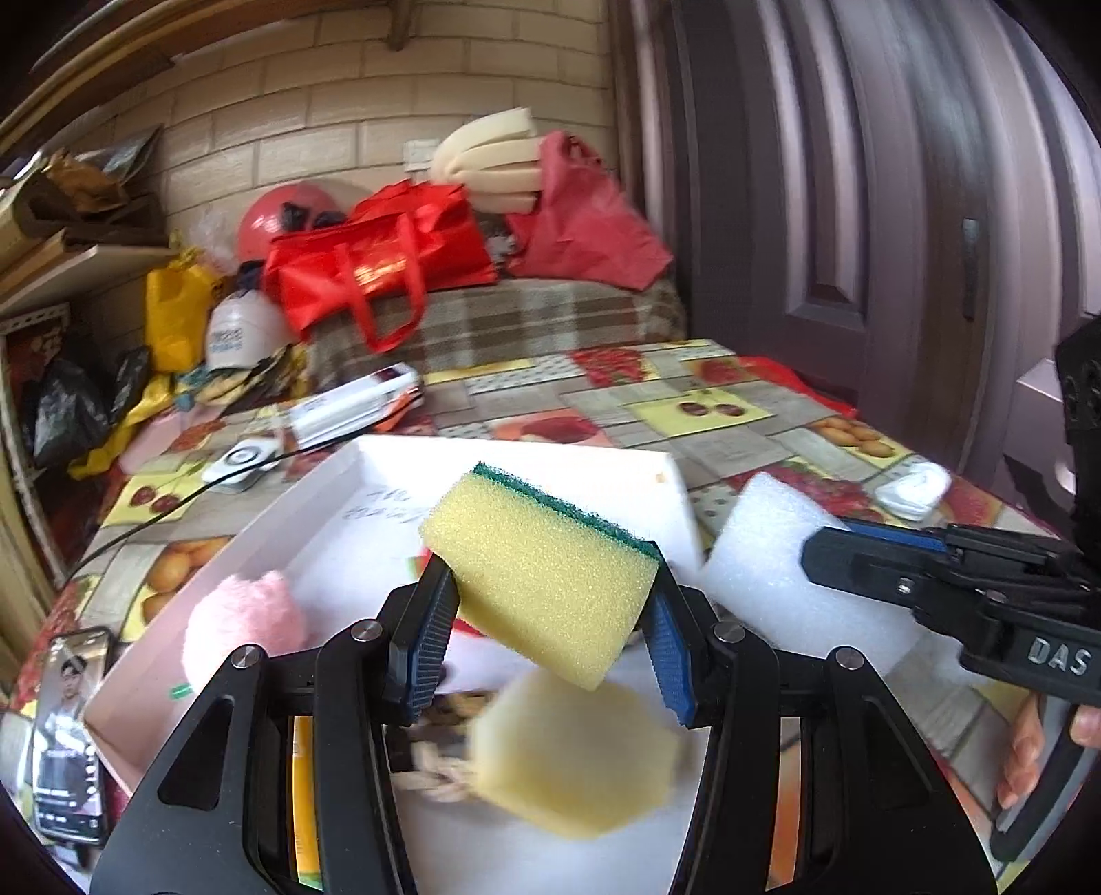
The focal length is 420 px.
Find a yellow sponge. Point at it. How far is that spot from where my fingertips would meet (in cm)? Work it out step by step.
Where the fingertips would meet: at (543, 560), depth ≈ 13.1 cm
Yellow sponge: at (556, 582), depth ≈ 9.1 cm
Ahead = object depth - fingertip depth = 9.1 - 13.1 = -4.0 cm
Right of the fingertips ≈ 0.3 cm
Down from the fingertips ≈ -0.5 cm
Distance = sqrt(ahead^2 + right^2 + down^2) = sqrt((-4.0)^2 + 0.3^2 + (-0.5)^2) = 4.0 cm
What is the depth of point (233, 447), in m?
0.41
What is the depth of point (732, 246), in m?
0.81
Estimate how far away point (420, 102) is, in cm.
77.0
